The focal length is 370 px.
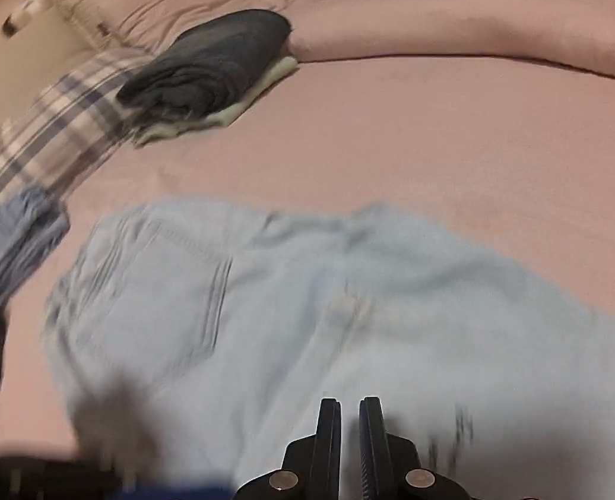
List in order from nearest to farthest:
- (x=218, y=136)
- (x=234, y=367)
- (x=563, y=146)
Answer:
(x=234, y=367) < (x=563, y=146) < (x=218, y=136)

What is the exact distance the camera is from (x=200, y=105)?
458 millimetres

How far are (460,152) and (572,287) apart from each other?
14.1cm

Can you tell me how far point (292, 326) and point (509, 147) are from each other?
0.209 meters

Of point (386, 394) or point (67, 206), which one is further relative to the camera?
point (67, 206)

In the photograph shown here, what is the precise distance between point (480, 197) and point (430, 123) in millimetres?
113

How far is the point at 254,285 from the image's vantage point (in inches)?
8.17

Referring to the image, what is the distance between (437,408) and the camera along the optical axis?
0.134m

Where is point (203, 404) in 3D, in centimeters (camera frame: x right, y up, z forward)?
(-5.5, -7.6, 16.9)

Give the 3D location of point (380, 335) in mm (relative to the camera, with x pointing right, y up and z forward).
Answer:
(35, -40, 167)

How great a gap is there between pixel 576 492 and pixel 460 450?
0.177 ft

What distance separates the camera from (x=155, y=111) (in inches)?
19.36

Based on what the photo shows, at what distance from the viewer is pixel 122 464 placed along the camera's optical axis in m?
0.152

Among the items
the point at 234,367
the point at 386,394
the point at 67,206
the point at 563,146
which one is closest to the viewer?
the point at 386,394

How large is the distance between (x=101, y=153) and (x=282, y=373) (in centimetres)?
62.8

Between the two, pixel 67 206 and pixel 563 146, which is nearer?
pixel 563 146

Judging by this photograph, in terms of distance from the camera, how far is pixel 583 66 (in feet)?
0.947

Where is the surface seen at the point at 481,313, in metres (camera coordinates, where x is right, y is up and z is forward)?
(0.081, -0.028, 0.154)

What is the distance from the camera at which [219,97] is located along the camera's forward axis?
0.459m

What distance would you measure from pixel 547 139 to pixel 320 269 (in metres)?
0.209

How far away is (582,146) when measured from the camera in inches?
8.59

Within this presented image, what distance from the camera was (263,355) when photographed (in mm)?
176

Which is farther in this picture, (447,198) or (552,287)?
(447,198)
